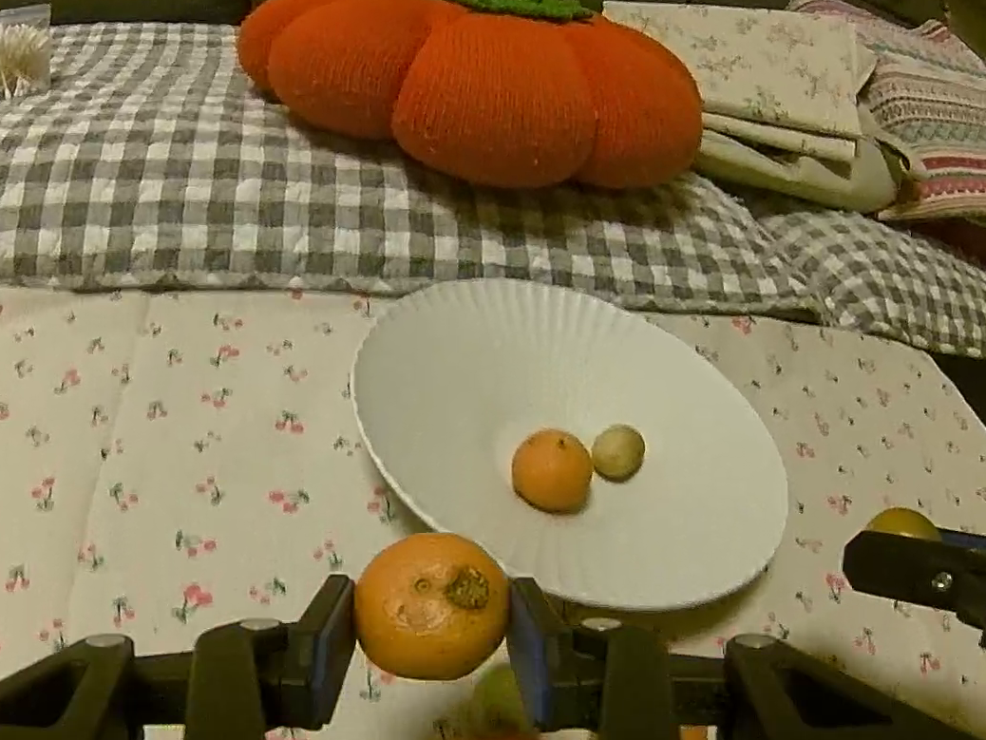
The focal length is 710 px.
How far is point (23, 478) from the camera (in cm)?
28.1
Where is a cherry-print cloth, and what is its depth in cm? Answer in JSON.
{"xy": [63, 473], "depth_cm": 28.8}
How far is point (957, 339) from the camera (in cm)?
53.9
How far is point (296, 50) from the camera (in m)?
0.405
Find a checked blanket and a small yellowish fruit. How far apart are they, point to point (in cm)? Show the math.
Checked blanket: pixel (110, 169), depth ≈ 38.7 cm
Small yellowish fruit: pixel (618, 451), depth ≈ 32.9 cm
Offset in the image plane ≈ 33.6 cm
Depth offset = 38.7 - 32.9 = 5.8 cm
Distance = √(offset in the image plane² + depth offset²) = √(33.6² + 5.8²) = 34.1 cm
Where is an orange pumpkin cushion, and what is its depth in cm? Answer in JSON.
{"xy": [471, 74], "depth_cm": 38.8}
